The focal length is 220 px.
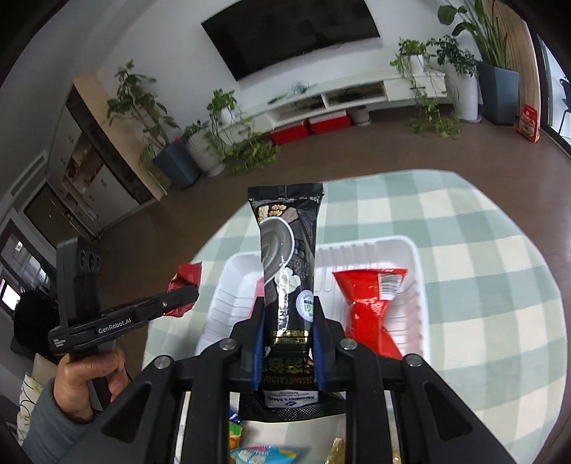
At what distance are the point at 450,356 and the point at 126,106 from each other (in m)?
2.380

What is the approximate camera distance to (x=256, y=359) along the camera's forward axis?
0.241 feet

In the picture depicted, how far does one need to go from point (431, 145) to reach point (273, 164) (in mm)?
1195

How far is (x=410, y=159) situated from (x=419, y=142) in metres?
0.241

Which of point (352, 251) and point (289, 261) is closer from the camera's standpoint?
point (289, 261)

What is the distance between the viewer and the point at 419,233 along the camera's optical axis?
0.861ft

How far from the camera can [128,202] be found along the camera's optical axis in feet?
8.719

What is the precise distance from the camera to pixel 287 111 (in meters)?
1.710

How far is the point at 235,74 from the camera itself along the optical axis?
1.460 metres

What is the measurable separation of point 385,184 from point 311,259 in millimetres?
301

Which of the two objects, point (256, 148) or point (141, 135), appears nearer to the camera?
point (256, 148)

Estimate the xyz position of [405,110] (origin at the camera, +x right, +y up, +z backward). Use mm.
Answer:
(1062, 1214, -1450)

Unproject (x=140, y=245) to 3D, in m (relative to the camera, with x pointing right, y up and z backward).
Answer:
(-1.548, 0.025, -1.948)

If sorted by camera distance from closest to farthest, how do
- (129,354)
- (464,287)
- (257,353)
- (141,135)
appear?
(257,353), (464,287), (129,354), (141,135)

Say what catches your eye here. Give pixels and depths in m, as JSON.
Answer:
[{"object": "long black snack pouch", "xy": [286, 250], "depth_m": 0.113}, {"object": "red foil packet", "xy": [371, 311], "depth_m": 0.175}]

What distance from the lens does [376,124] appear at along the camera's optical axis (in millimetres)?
1478

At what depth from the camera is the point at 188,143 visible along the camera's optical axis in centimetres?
175.2

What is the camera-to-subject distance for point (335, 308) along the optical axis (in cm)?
25.2
